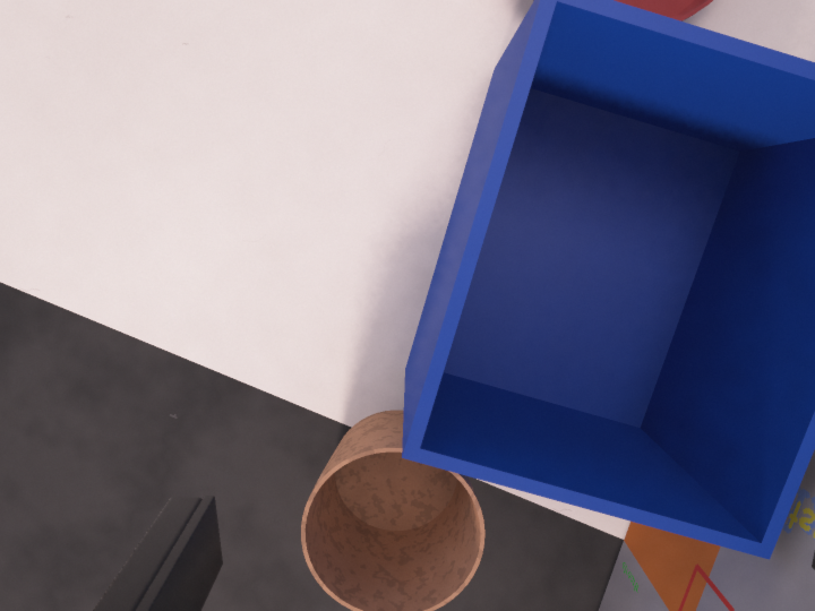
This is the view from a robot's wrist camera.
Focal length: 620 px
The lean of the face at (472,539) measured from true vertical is 4°.
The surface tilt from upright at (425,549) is 5°.
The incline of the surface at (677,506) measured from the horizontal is 90°.
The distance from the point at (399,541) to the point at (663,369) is 10.2 cm.
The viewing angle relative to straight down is 9°.
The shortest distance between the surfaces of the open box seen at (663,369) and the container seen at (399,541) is 1.0 cm.
